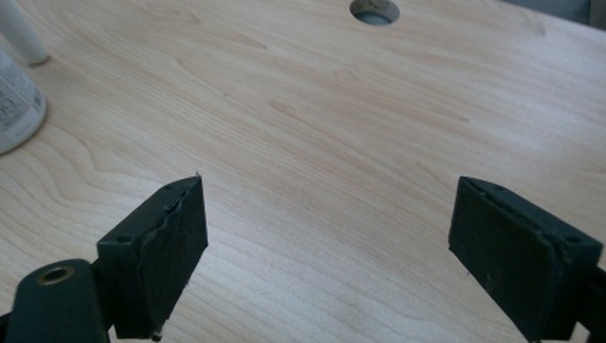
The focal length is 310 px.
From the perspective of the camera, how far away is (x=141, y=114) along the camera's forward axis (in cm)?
22.9

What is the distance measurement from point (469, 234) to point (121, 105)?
0.799 ft

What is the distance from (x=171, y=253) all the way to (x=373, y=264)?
0.437 ft

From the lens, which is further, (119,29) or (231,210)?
(119,29)

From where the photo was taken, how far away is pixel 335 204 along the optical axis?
0.656 feet

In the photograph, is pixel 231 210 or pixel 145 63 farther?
pixel 145 63

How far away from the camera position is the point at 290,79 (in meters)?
0.254

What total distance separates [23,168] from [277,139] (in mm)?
168

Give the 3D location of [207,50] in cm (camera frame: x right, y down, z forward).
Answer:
(-8.3, -10.4, 26.7)

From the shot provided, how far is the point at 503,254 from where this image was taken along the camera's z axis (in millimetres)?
76

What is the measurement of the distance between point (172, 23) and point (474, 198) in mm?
295

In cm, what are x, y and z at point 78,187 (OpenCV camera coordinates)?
(-14.4, 1.0, 19.7)

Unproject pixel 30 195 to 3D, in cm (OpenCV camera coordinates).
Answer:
(-17.1, 1.5, 19.3)

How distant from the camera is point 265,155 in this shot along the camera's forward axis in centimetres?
21.6

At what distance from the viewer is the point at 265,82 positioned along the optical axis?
0.251m

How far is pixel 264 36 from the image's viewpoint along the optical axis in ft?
0.917

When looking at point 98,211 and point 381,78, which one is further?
point 381,78

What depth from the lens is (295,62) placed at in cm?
26.4

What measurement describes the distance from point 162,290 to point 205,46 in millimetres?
246

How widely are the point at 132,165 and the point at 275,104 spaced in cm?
11.0

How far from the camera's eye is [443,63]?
271 mm

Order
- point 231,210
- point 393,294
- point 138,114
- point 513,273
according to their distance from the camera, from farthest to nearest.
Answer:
point 138,114, point 231,210, point 393,294, point 513,273

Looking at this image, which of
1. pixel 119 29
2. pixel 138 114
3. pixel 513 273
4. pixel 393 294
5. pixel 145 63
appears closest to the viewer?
pixel 513 273
